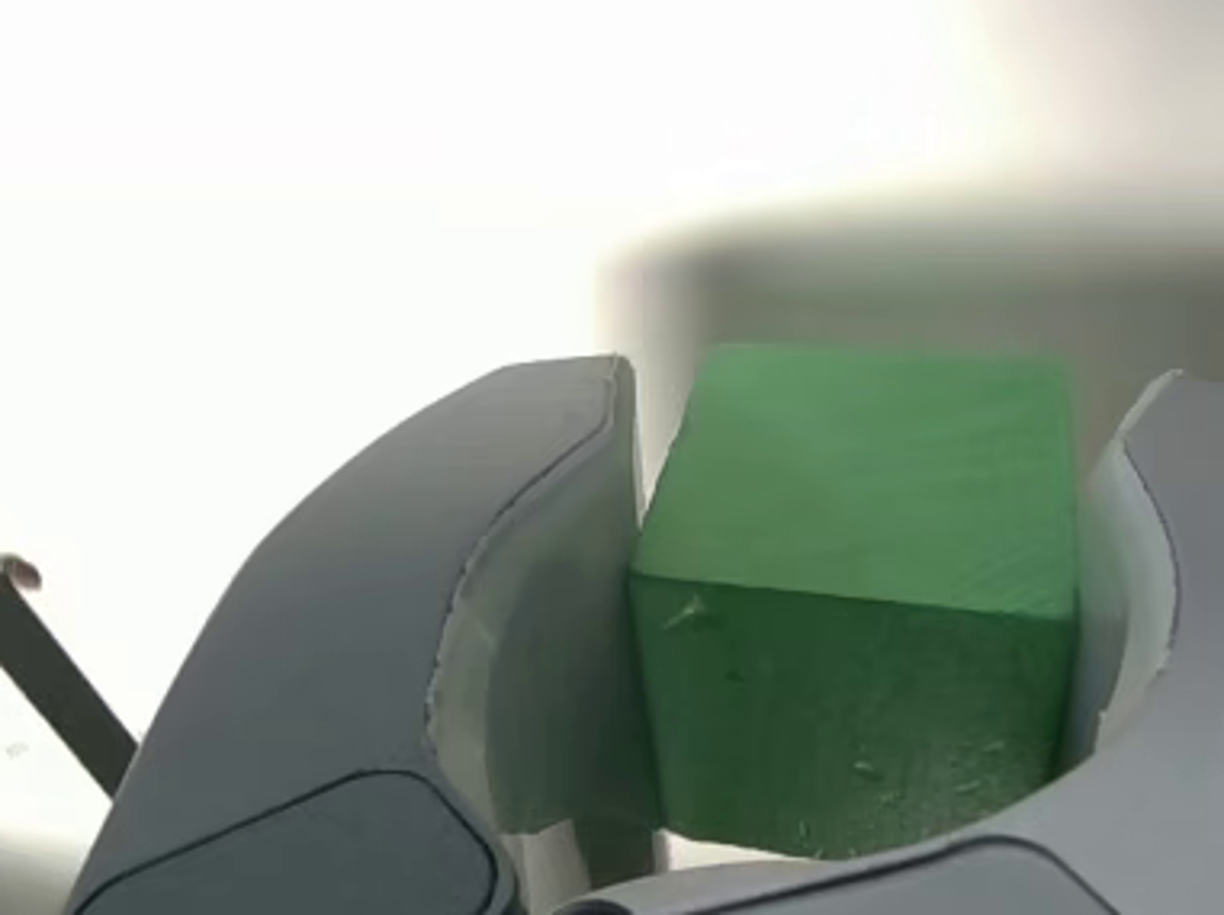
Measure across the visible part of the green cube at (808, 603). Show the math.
Physical size ~ 3.7 cm
Edges: (634, 603), (1077, 603)
Size in pixels = 1077 - 634 = 443 px
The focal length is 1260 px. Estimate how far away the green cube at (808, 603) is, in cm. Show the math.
Distance from the camera = focal length * physical size / size in pixels = 1260 * 3.7 / 443 = 10.5 cm
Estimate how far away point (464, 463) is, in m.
0.10
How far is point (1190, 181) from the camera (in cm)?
14.2
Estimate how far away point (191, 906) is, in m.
0.07
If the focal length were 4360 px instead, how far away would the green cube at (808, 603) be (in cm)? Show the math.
Distance from the camera = focal length * physical size / size in pixels = 4360 * 3.7 / 443 = 36.4 cm
